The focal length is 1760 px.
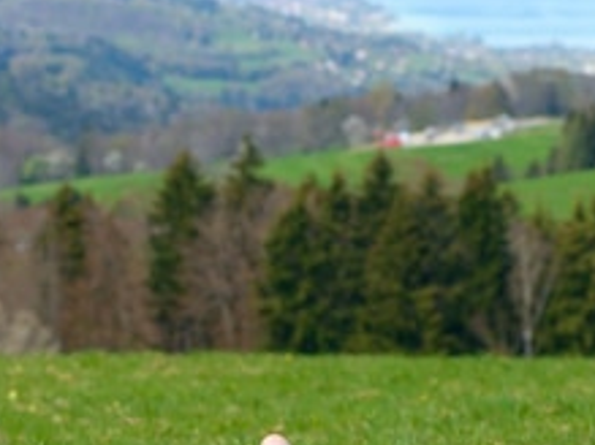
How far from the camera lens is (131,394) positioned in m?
21.3

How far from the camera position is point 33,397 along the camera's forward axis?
2170cm

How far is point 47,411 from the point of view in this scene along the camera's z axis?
1975 cm

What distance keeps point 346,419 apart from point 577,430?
10.7 ft

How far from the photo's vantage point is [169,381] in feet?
77.3

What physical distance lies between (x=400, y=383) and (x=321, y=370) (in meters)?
2.84

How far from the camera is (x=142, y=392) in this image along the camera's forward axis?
21.7m

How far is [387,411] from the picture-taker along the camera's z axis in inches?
703

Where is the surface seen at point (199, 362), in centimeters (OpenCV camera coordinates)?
(-157, 224, 2812)

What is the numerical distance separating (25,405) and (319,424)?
495cm

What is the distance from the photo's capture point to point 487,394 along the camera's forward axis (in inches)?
762

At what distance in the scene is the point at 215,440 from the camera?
1563cm

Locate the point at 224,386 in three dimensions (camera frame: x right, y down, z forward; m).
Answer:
(-0.93, 2.08, 22.22)

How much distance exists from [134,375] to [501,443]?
12127 mm

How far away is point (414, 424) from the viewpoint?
1615cm

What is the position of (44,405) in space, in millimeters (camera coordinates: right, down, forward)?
(-2961, 2150, 20510)
